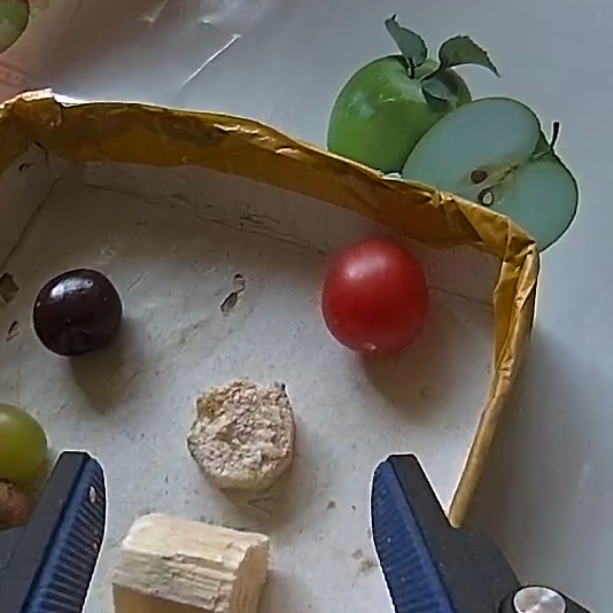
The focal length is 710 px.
Query: Teleop here, how wide is the red tomato at pixel <377, 299> so I can set the jaws (millimetres)? Just the number.
Result: 29
Query: What is the depth value of the red tomato at pixel <377, 299> (millimetres)? Just the number.
Result: 184
